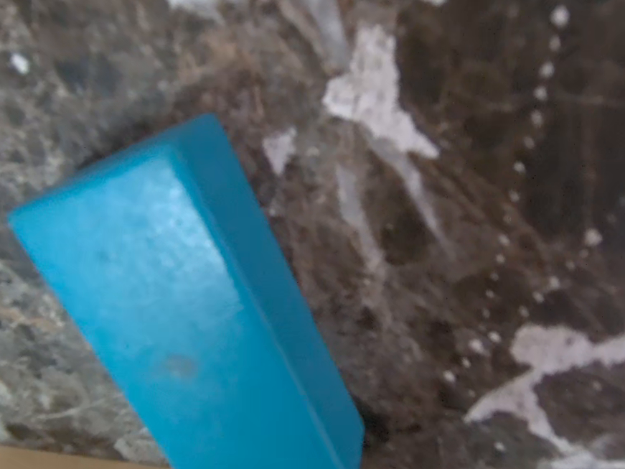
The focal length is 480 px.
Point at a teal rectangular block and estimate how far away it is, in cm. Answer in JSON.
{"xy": [151, 245], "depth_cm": 6.3}
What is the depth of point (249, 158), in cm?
7.4
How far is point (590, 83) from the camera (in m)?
0.062
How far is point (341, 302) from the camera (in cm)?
8.2
